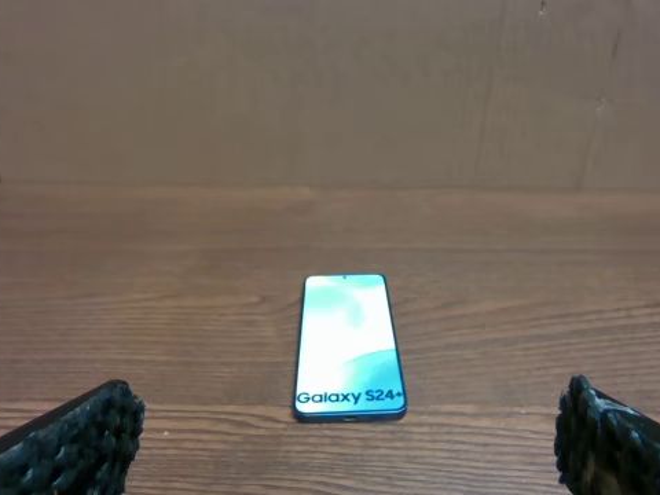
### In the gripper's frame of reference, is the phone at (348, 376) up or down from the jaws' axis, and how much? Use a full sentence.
The TCP, moving up or down in the tool frame to center on the phone at (348, 376), needs to go 5.6 inches down.

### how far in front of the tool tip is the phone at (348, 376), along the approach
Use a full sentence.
Moving straight along its axis, the tool tip reaches the level of the phone at (348, 376) after 6.6 inches.

